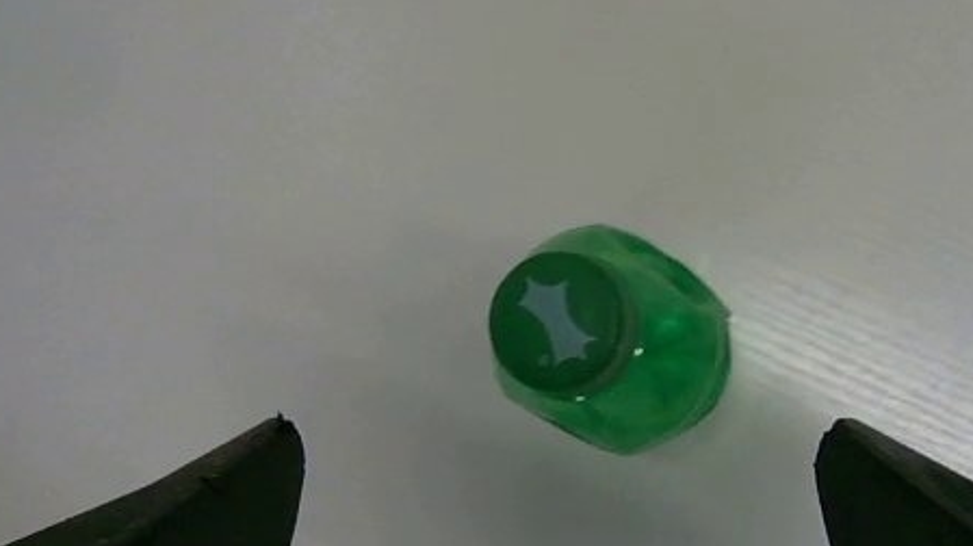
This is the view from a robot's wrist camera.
Operator: Estimate the distance from the camera to the green bottle at (610,336).
Robot: 16.9 cm
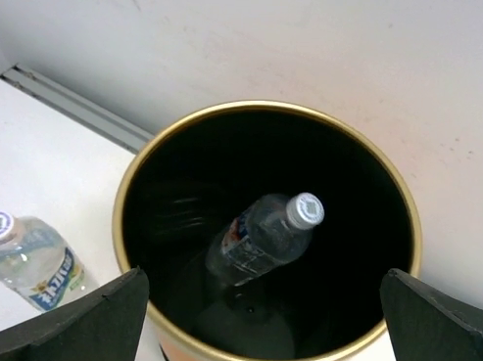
Operator: Estimate the distance from the camera to the blue label at (50,295).
Robot: 38.9 cm
